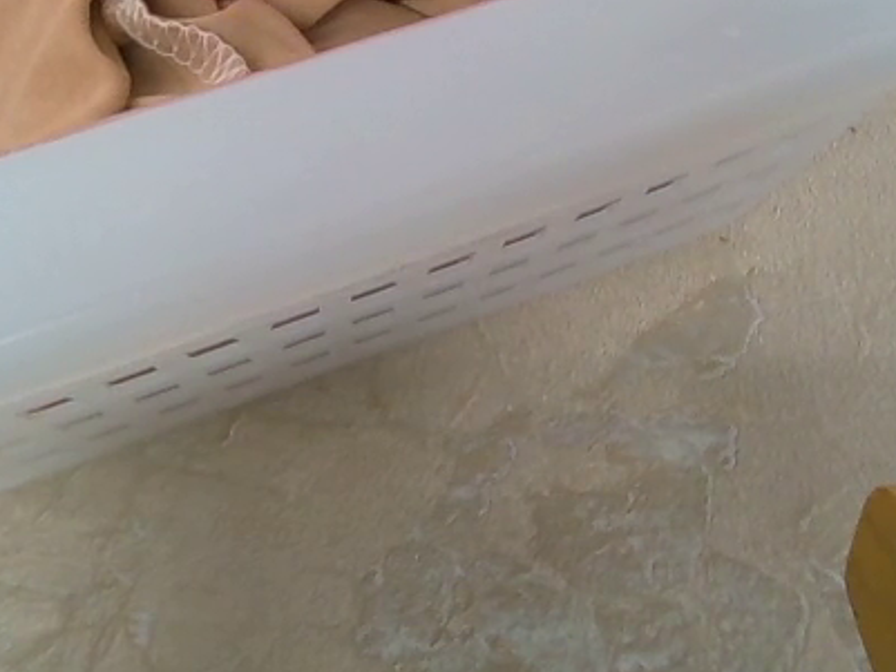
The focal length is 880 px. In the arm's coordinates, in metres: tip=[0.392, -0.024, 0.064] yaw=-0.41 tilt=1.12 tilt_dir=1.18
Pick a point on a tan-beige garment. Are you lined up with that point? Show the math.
Tan-beige garment: pixel (61, 45)
Where the gripper would land, going straight down: (426, 632)
Error right in the image: about -0.055 m
Error up in the image: about 0.076 m
Image right, in the arm's axes = (cos(yaw), sin(yaw)) = (cos(-0.41), sin(-0.41)) = (0.917, -0.399)
Image up, in the arm's axes = (-sin(yaw), cos(yaw)) = (0.399, 0.917)
Move = error right * image right + error up * image up = -0.055 * (0.917, -0.399) + 0.076 * (0.399, 0.917) = (-0.020, 0.092) m
New position = tip + move = (0.392, -0.024) + (-0.020, 0.092) = (0.372, 0.068) m
Distance to move = sqrt((-0.020)^2 + 0.092^2) = 0.094 m
Lined up (within 0.02 m)? 0.094 >= 0.02, so no
